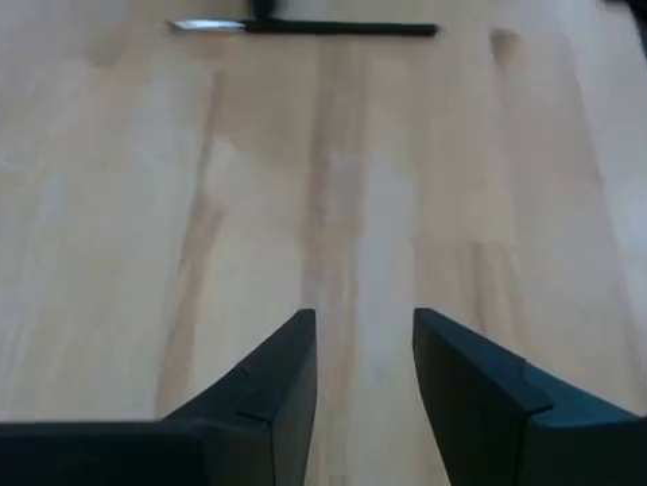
distance camera the spot at x=374, y=231
(Unit: metres)
That's 0.185 metres.
How far away does the spot at x=293, y=408 sit from the point where this was shot (metres)?
Estimated at 0.071 metres.
From the camera's point of view, which is nearer: the spot at x=316, y=465 or the spot at x=534, y=338?
The spot at x=316, y=465.
How far away from the viewer does the spot at x=411, y=373 sit (metres)?
Looks like 0.162 metres.
Depth to the spot at x=196, y=43, please. (Unit: metres)
About 0.217 metres from the camera.
